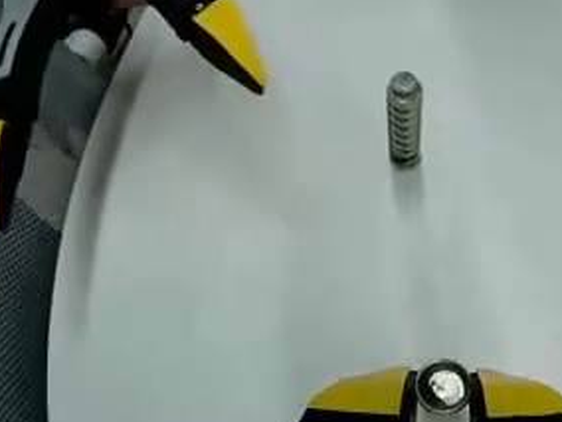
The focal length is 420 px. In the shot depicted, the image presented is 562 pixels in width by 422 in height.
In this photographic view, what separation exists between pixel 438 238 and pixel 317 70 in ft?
0.453

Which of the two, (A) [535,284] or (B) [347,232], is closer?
(A) [535,284]

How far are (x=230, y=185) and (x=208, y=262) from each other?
0.045 metres

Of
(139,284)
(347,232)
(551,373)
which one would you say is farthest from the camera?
(139,284)

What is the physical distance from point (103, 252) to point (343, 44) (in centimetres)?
20.5

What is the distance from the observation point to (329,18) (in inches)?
11.25

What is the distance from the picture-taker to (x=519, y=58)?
22.6cm

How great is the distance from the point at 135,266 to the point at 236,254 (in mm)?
64

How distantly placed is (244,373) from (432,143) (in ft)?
0.500

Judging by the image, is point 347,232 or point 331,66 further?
point 331,66

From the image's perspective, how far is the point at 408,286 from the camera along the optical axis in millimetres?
182

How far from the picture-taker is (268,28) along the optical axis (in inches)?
11.70

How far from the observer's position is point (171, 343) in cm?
20.2

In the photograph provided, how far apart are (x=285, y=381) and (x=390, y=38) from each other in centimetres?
22.1

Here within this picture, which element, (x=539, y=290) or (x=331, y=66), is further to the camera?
(x=331, y=66)

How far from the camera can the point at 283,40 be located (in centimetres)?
28.5

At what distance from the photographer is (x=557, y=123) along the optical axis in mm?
197

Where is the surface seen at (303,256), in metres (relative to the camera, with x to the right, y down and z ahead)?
(0.011, 0.022, 0.203)

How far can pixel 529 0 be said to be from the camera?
0.825 ft

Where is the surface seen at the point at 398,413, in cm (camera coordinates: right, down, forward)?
(2.3, 4.5, 8.3)

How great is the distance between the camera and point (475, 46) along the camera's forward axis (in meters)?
0.239

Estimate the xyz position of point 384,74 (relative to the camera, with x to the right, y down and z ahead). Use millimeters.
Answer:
(62, -85, 245)

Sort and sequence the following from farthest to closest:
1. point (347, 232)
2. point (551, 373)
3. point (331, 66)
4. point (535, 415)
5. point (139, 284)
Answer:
1. point (331, 66)
2. point (139, 284)
3. point (347, 232)
4. point (551, 373)
5. point (535, 415)
